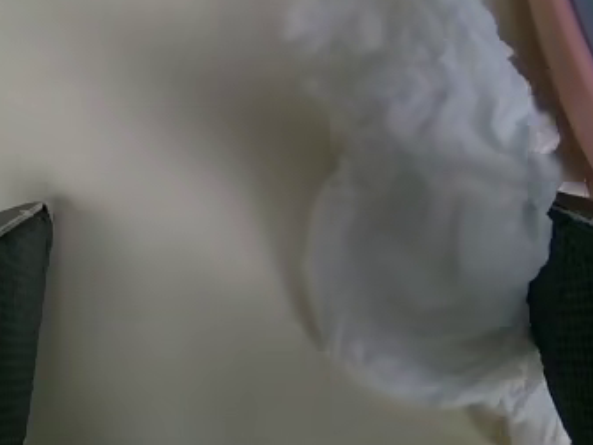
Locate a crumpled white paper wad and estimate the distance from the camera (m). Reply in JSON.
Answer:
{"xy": [429, 218], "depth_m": 0.086}

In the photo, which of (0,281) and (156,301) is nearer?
(0,281)

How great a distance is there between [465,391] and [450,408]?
0.061 feet

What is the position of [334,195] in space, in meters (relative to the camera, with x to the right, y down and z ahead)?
(0.005, -0.004, 0.093)

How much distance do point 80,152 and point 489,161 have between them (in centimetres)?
6.2

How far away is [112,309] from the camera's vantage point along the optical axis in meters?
0.103

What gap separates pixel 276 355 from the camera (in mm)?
108

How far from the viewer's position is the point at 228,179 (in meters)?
0.114

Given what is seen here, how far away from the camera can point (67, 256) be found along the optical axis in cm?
10.3

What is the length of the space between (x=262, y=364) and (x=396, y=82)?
0.158 ft

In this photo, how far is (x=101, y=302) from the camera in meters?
0.103

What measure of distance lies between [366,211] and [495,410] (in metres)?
0.041

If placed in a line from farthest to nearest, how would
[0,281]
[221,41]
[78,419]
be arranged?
1. [221,41]
2. [78,419]
3. [0,281]

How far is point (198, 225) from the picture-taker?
11.1 cm

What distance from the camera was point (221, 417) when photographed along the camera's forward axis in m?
0.103

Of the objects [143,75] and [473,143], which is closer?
[473,143]

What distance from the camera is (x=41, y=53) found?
0.363 ft

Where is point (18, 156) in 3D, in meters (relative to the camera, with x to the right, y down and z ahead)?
(-0.044, -0.010, 0.105)
